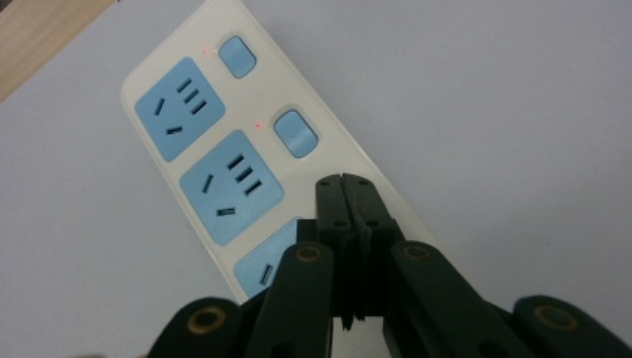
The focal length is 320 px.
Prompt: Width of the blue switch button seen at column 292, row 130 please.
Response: I'd put it at 1.0 cm.

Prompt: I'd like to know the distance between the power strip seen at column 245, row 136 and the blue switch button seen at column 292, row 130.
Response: I get 1.9 cm.

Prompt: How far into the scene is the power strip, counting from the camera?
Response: It's roughly 12.5 cm from the lens.

